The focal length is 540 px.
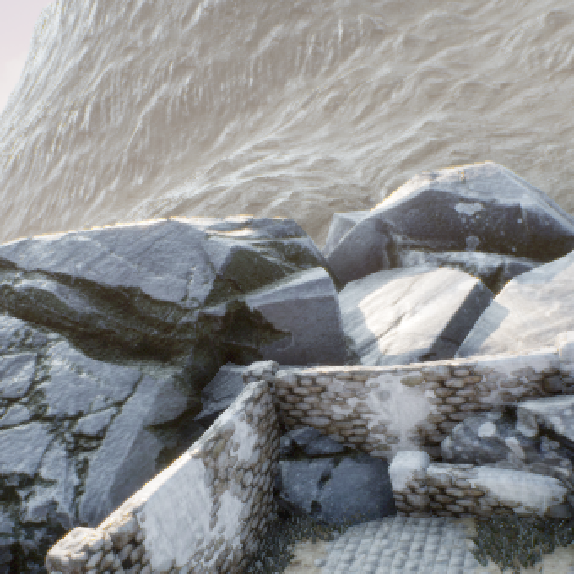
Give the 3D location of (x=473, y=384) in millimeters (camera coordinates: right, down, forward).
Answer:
(3599, 1947, 10646)

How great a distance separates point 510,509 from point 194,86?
3172 inches

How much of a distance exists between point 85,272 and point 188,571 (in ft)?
30.9

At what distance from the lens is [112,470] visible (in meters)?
10.5

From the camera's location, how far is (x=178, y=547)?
856cm

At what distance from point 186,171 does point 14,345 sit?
62209mm

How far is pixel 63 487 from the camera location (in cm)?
1030

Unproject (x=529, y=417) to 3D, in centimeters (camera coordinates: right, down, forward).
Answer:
(442, 246, 1004)

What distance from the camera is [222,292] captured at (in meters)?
15.0

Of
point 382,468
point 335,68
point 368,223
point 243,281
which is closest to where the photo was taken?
point 382,468

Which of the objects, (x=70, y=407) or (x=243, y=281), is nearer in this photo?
(x=70, y=407)

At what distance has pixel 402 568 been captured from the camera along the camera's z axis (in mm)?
9574

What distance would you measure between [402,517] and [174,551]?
16.3 feet

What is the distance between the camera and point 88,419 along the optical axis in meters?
11.5

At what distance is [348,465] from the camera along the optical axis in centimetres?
1169

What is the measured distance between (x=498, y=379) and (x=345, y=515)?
13.8 ft

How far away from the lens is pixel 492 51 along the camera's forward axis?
6155 centimetres

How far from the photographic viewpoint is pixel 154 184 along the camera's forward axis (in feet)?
244

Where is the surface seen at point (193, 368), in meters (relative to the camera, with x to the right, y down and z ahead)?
(-2.47, 2.17, 13.74)

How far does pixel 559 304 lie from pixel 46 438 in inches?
491

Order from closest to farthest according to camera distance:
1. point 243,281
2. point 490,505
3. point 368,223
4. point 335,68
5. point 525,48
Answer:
point 490,505 < point 243,281 < point 368,223 < point 525,48 < point 335,68

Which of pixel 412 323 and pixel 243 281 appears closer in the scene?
pixel 412 323
